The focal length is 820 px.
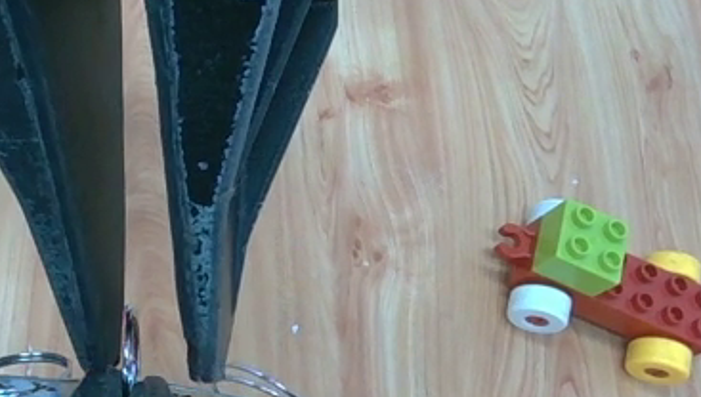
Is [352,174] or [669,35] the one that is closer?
[352,174]

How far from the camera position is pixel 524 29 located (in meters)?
0.508

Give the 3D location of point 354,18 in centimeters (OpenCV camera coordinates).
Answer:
(-0.1, -9.6, 46.4)

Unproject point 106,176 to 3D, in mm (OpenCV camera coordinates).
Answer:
(-43, -4, 141)

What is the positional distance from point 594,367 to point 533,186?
0.320 feet

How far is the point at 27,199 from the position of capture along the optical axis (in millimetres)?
122

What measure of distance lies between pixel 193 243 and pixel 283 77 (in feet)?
0.148

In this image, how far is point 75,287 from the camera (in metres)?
0.130

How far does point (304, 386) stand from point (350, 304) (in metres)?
0.047

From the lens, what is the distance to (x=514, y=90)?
19.11 inches

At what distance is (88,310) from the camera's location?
0.435ft

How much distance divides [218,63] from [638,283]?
0.349 meters

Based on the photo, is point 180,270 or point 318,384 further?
point 318,384

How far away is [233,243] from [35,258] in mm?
229

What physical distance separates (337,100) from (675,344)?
0.648 ft

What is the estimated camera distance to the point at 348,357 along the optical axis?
37.8 centimetres

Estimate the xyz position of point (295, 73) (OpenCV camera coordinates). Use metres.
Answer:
(-0.011, -0.024, 0.162)

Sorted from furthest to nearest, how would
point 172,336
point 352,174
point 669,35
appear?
1. point 669,35
2. point 352,174
3. point 172,336

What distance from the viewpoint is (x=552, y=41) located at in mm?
512

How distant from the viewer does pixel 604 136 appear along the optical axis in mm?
495

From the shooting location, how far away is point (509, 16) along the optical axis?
1.664 ft

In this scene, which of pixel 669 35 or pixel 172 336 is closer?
pixel 172 336

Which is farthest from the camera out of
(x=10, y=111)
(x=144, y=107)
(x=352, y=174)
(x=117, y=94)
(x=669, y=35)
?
(x=669, y=35)
